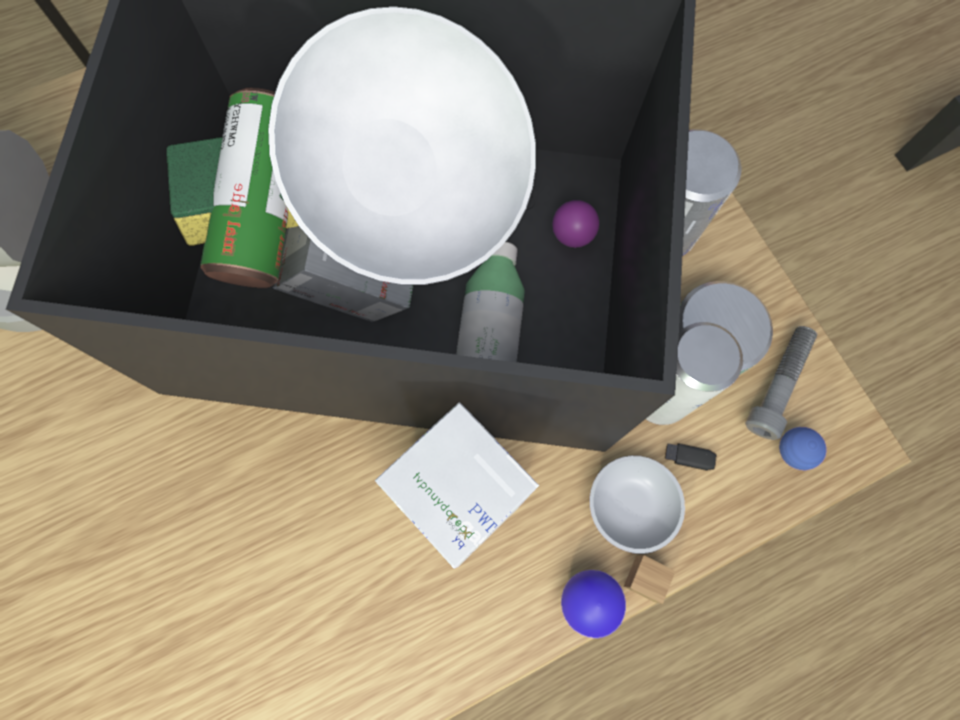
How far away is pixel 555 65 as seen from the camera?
1.923 feet

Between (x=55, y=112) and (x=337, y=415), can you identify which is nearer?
(x=337, y=415)

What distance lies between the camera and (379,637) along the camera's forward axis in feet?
1.91

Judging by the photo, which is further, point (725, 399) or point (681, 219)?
point (725, 399)

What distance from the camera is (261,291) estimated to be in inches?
25.94

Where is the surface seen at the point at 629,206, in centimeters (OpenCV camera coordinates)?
(13.0, -13.3, 61.7)

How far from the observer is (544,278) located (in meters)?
0.67

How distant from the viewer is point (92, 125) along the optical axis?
18.57 inches

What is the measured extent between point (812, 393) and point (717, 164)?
0.757 ft

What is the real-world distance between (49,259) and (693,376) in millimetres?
434

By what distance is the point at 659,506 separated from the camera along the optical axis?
1.995ft

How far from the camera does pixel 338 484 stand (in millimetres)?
614

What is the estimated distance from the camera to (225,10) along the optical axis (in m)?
0.57

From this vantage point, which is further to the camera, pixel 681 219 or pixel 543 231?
pixel 543 231

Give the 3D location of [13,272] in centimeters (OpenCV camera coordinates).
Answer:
(-39.3, -7.4, 59.7)

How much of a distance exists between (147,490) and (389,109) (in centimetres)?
37.9

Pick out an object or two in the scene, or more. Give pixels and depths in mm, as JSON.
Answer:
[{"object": "box", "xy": [457, 485], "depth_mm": 424}, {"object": "bolt", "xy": [782, 386], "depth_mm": 620}]

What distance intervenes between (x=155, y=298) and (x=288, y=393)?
14.6cm
